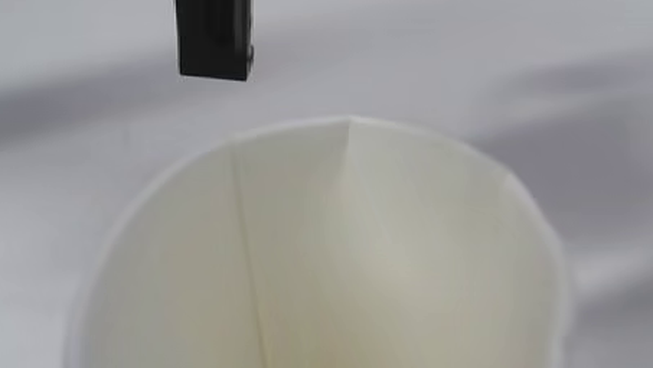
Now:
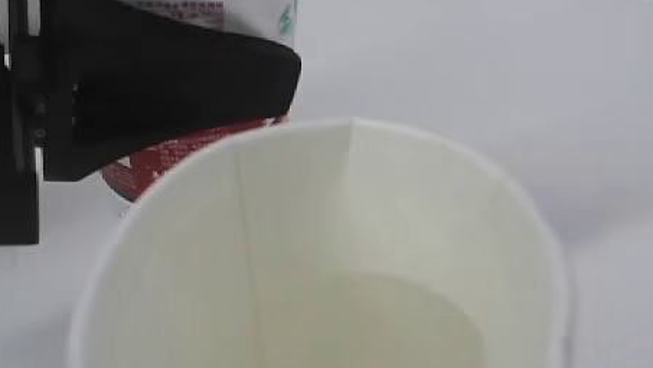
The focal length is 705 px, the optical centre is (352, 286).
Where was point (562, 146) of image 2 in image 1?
out of view
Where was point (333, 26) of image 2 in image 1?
out of view
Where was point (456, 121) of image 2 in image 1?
[588, 57]
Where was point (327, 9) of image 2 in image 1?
out of view
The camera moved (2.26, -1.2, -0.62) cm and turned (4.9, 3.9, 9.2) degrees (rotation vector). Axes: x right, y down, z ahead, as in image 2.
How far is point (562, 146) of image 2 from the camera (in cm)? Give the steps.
Match in image 1: out of view, so can't triangulate
Depth ≈ 37.6 cm
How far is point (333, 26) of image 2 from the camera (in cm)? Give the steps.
Match in image 1: out of view, so can't triangulate
Depth ≈ 56.5 cm
